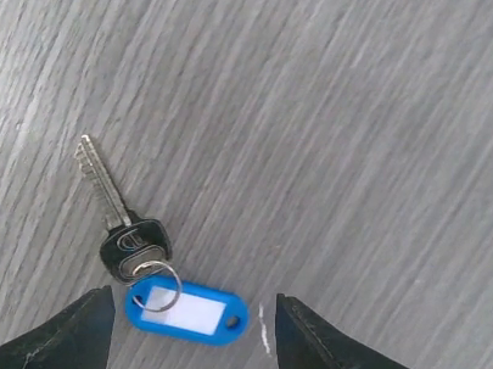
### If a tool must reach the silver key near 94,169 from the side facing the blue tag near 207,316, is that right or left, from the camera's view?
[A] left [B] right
B

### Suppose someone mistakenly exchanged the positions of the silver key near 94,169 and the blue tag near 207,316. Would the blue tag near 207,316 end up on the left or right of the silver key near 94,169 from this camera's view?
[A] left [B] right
A

